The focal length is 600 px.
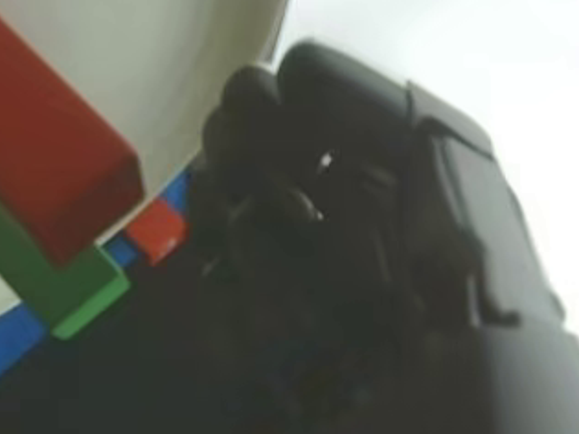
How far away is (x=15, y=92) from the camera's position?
13.8 cm

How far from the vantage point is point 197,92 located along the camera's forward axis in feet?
0.884

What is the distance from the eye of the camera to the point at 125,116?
0.859 feet

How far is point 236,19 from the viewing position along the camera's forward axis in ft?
0.791

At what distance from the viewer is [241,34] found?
248mm

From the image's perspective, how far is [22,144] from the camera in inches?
5.27

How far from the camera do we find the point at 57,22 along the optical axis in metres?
0.185

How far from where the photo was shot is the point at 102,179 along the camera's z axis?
135 mm

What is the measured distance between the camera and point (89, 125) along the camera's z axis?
138 mm
